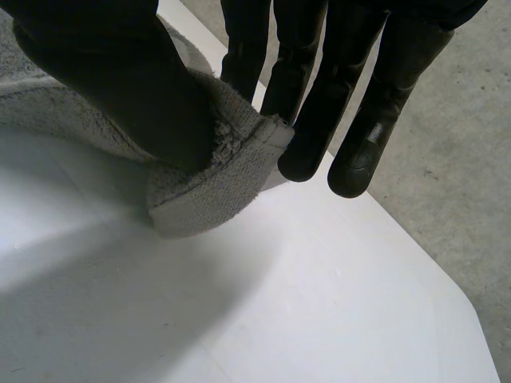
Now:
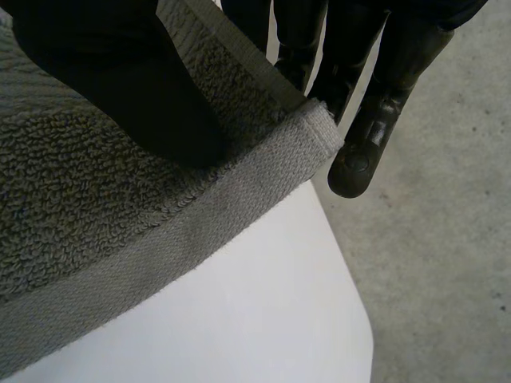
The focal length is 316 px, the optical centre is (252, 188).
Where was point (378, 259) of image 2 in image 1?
[446, 229]
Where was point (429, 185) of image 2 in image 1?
[464, 148]
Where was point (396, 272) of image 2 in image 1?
[467, 235]
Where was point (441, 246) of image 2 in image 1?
[499, 197]
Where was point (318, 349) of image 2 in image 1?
[423, 314]
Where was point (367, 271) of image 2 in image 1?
[440, 244]
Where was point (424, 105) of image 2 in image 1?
[431, 85]
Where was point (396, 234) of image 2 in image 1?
[452, 201]
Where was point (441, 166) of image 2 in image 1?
[467, 128]
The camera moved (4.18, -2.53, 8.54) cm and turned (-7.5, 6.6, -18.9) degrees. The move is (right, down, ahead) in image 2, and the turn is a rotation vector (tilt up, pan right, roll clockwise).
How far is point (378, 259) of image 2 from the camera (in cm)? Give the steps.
In image 1: (446, 229)
Lens distortion: small
Corrected for the turn = (446, 229) rotated by (7.5, -6.6, 18.9) degrees = (381, 237)
Disparity in y = 237 - 259 = -22 px
Pixels from centre = 237 - 188 = 49 px
Depth = (focal length * move down - pixels from centre * move ahead) / disparity = (316 * (-2.53) - 49 * 8.54) / (-22) = (-799.48 - 418.46) / (-22) = -1217.94 / (-22) = 55.4 cm
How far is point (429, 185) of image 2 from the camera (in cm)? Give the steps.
In image 1: (464, 148)
Lens distortion: small
Corrected for the turn = (464, 148) rotated by (7.5, -6.6, 18.9) degrees = (425, 172)
Disparity in y = 172 - 185 = -13 px
Pixels from centre = 172 - 188 = -16 px
Depth = (focal length * move down - pixels from centre * move ahead) / disparity = (316 * (-2.53) - (-16) * 8.54) / (-13) = (-799.48 - (-136.64)) / (-13) = -662.84 / (-13) = 51.0 cm
